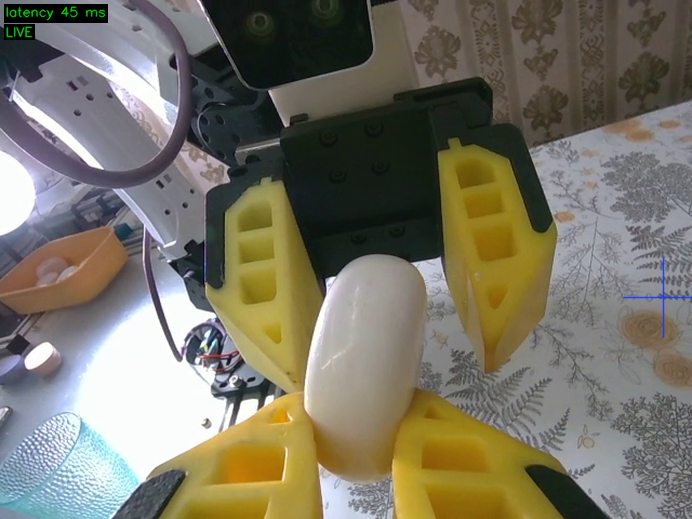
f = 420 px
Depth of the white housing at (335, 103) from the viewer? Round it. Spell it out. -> Sixteen centimetres.
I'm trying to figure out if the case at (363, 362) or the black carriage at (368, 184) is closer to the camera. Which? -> The case.
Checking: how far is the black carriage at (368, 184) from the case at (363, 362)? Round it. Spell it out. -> Ten centimetres.
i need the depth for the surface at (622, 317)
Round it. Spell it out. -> Thirty-six centimetres.
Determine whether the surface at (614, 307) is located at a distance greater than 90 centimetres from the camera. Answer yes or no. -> No.
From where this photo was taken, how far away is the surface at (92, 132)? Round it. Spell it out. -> Thirty-five centimetres.
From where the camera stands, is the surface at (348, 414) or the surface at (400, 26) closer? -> The surface at (348, 414).
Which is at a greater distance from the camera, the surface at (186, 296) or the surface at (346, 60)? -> The surface at (186, 296).
